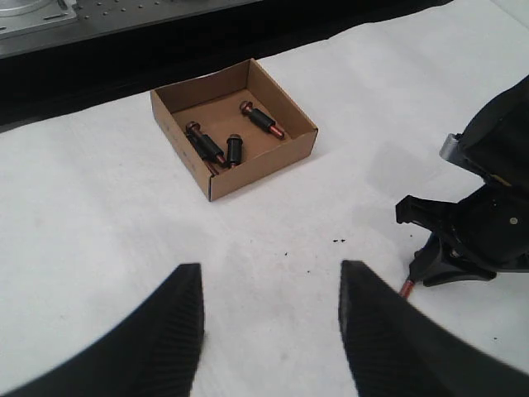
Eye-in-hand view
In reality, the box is 15.6 centimetres wide.
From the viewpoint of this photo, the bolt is 43.1 centimetres away.
